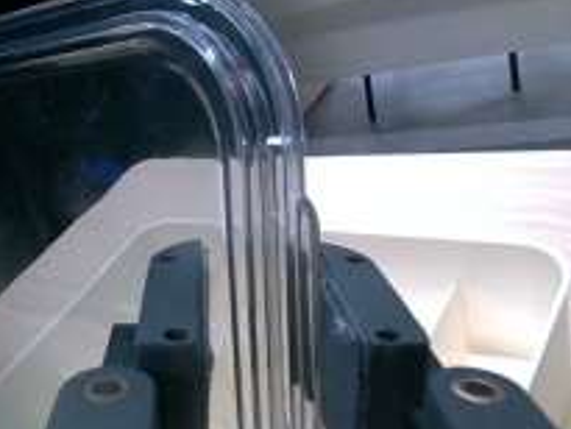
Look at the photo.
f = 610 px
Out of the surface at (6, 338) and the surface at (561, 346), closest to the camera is the surface at (6, 338).
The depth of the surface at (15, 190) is 18 cm.
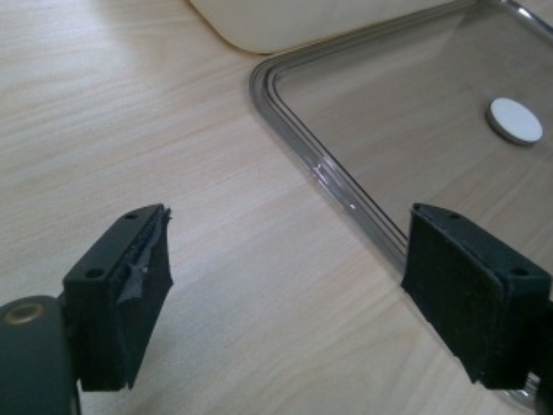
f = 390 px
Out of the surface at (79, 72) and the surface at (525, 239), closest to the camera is the surface at (79, 72).
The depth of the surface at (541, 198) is 23 cm.
